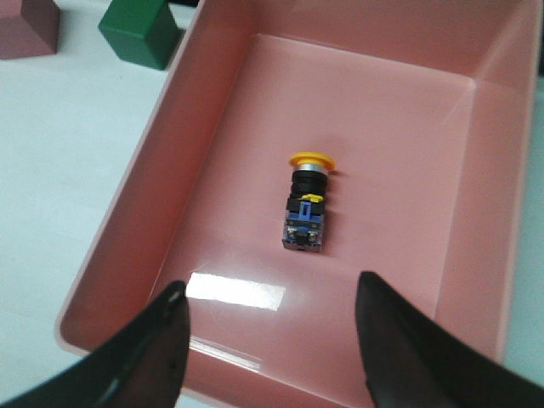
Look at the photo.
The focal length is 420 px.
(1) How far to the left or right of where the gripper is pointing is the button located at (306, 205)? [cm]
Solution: Right 2.4 cm.
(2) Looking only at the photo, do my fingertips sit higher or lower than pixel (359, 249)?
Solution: Lower.
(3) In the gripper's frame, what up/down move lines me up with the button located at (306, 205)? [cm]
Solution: Down 4.8 cm.
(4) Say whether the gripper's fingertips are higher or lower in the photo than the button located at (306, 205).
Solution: Lower.
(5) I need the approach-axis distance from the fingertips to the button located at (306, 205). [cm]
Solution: About 19.6 cm.
